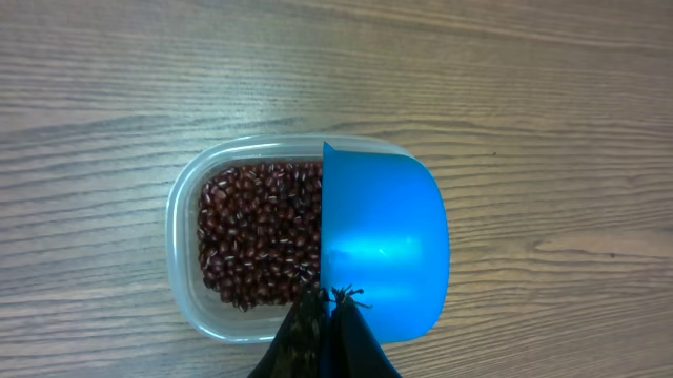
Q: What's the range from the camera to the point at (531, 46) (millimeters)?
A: Approximately 333 millimeters.
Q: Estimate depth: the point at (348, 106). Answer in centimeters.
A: Approximately 28.1 centimeters.
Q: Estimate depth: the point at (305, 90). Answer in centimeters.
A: Approximately 27.1 centimeters.
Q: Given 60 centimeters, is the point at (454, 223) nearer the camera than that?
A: Yes.
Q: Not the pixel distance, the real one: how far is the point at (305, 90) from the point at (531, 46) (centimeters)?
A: Approximately 23.4 centimeters.
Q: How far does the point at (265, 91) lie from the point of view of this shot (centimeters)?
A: Approximately 26.2 centimeters.
